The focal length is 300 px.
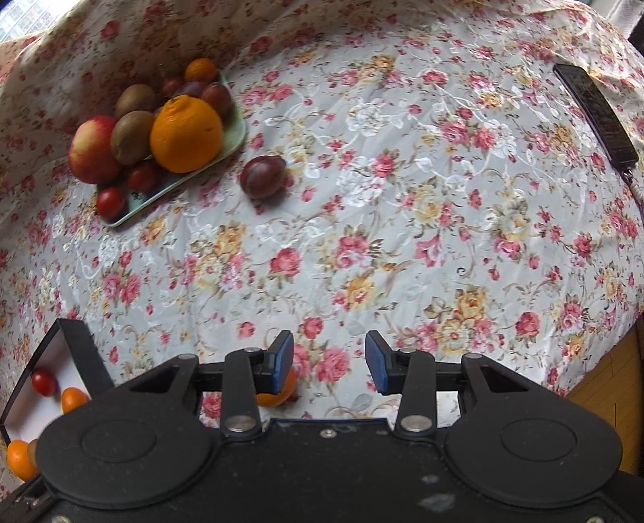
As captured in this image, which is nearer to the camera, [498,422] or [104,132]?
[498,422]

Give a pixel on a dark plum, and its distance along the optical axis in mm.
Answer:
[264, 176], 225 mm

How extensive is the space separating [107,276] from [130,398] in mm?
265

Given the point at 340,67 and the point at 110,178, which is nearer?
the point at 110,178

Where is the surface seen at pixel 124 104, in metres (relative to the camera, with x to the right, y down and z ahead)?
(-0.217, -0.169, 0.227)

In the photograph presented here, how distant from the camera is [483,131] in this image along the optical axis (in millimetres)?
246

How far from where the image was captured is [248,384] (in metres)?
0.073

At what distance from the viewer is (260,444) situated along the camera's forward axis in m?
0.051

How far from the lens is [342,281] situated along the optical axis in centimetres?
23.0

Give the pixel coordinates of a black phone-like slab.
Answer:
(595,113)

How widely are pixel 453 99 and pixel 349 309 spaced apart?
0.765 feet

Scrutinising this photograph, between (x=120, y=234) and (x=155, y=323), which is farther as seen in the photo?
(x=120, y=234)

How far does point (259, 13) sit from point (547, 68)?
37.5cm

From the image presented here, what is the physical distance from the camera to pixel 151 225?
0.252 m

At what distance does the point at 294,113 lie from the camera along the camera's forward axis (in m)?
0.265

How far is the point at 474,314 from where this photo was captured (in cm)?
21.8

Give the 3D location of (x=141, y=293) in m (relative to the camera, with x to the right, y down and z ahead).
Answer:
(-0.177, 0.027, 0.241)

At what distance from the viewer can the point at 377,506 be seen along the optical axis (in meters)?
0.036

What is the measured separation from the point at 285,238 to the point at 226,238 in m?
0.051
